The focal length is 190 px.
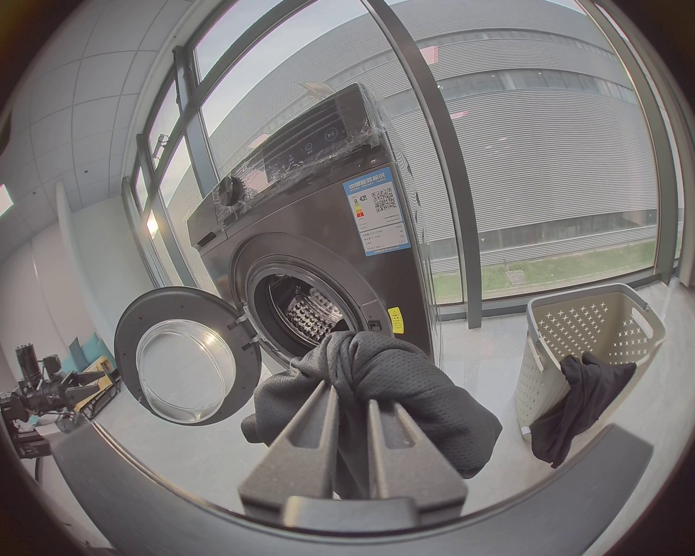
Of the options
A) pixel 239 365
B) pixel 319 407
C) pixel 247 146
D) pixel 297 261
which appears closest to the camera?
pixel 319 407

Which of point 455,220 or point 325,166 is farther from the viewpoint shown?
point 455,220

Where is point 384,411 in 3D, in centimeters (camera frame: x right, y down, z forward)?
(1.5, 5.5, 6.6)

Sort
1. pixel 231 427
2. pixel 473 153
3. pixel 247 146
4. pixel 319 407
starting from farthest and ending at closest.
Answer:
pixel 247 146 → pixel 231 427 → pixel 473 153 → pixel 319 407

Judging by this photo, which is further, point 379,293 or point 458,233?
point 458,233

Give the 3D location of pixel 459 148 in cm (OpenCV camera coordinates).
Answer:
(40.1, -46.6, 53.2)

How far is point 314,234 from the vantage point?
0.978 ft

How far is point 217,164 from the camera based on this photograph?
3.826 ft

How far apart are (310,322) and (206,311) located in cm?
40.0

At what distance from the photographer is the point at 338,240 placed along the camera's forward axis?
287 millimetres

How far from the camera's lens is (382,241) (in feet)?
0.856

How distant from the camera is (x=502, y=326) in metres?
0.731

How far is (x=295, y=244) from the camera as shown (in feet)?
1.085

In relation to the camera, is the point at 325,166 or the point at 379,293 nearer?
the point at 325,166

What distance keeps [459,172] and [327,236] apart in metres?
0.606

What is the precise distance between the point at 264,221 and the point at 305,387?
31.7 cm

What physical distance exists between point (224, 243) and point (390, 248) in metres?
0.391

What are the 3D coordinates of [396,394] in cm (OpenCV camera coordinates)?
(2.0, 4.8, 6.8)

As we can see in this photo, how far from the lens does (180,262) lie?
2.034 metres

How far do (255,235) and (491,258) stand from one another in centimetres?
96.0

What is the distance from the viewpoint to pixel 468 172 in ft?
2.088

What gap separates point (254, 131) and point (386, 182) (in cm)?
126.5

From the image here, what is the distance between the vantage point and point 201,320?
1.410 feet
